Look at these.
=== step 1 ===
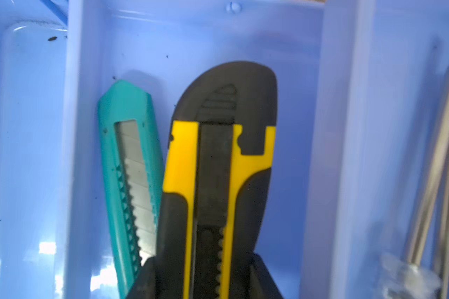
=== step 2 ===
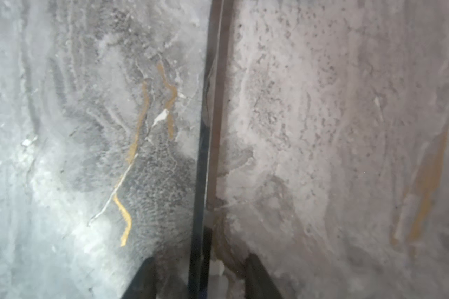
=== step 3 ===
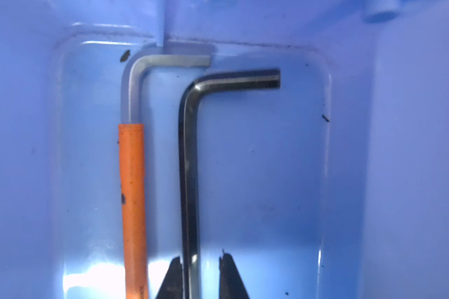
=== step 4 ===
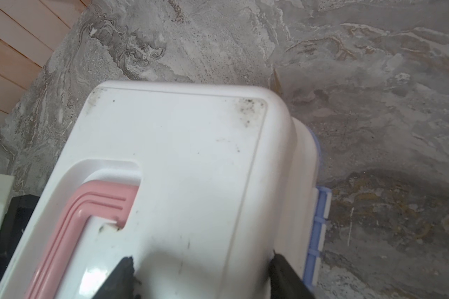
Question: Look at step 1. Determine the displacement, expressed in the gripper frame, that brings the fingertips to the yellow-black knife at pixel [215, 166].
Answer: About 0.7 cm to the right, 4.3 cm up and 0.5 cm forward.

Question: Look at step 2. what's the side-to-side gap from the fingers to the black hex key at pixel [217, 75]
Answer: It comes to 1.0 cm to the right.

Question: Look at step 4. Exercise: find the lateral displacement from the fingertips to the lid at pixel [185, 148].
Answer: Something like 0.4 cm to the left.

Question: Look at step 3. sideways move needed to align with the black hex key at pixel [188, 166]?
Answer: Roughly 0.2 cm to the left for the black hex key at pixel [188, 166].

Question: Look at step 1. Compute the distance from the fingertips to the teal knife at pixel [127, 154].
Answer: About 5.2 cm straight-line.

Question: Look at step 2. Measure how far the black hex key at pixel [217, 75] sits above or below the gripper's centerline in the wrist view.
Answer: Target offset 6.5 cm up.

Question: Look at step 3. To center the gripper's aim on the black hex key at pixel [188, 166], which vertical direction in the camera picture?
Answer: Head up to aim at the black hex key at pixel [188, 166].

